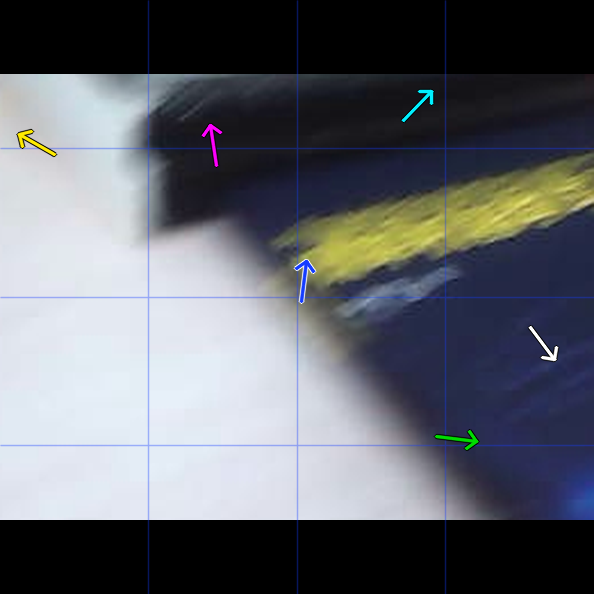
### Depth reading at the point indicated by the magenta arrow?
around 0.388 m

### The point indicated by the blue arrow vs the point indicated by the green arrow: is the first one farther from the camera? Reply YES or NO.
YES

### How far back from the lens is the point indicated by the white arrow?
around 0.328 m

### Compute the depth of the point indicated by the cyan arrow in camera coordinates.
around 0.433 m

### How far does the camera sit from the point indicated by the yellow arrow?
around 0.423 m

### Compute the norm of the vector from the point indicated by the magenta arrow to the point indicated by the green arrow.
around 0.161 m

